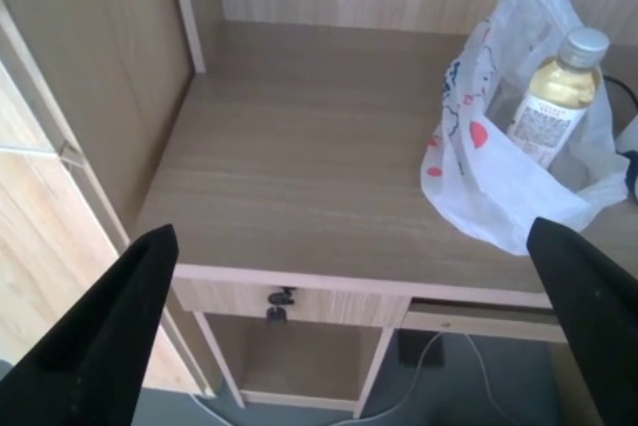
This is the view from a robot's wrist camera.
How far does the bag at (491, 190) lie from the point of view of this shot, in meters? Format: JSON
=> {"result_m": 0.450}
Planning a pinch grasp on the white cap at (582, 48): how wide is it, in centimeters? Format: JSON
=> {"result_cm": 3.6}
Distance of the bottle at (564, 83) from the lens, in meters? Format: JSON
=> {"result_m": 0.422}
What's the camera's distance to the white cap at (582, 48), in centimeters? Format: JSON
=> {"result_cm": 39.9}
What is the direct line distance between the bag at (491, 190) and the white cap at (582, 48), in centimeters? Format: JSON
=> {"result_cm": 14.2}
